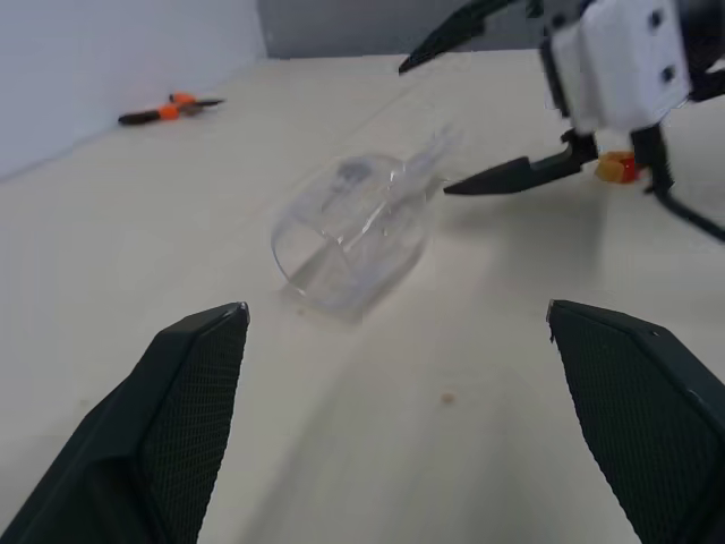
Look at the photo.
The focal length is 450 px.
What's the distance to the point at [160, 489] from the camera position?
Measured from the camera, the point at [160, 489] is 6.1 cm away.
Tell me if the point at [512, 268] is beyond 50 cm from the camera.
No
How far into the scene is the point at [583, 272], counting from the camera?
Relative to the camera, the point at [583, 272] sits at a depth of 25.7 cm.
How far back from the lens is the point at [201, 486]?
The z-distance from the camera to the point at [201, 486] is 7.2 cm.
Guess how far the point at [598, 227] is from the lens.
From the lens, the point at [598, 227] is about 28.5 cm away.
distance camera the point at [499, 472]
The point at [499, 472] lies at roughly 16.9 cm from the camera.
